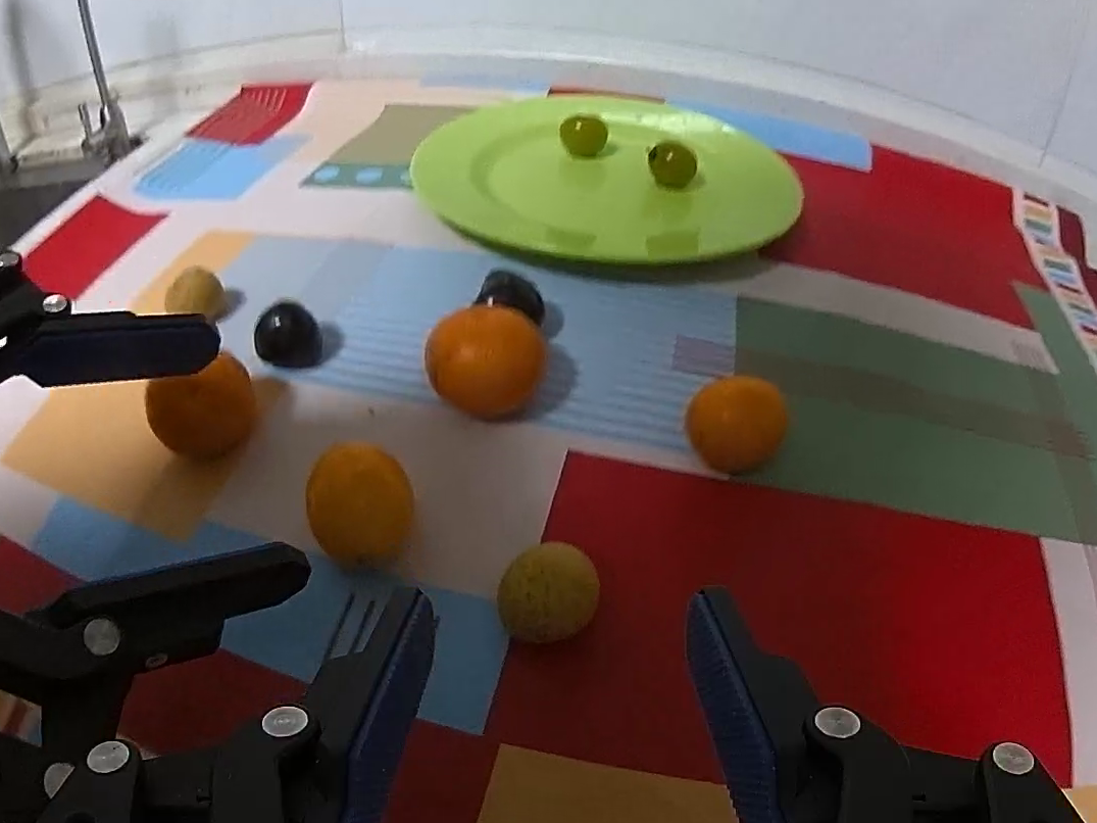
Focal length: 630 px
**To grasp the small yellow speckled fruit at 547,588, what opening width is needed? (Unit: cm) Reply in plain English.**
A grasp on the small yellow speckled fruit at 547,588 requires a jaw opening of about 2.6 centimetres.

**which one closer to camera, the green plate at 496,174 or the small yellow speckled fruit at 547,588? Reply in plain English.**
Depth-wise, of the green plate at 496,174 and the small yellow speckled fruit at 547,588, the nearer is the small yellow speckled fruit.

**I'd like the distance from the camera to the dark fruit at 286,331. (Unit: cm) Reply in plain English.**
Measured from the camera, the dark fruit at 286,331 is 21.8 centimetres away.

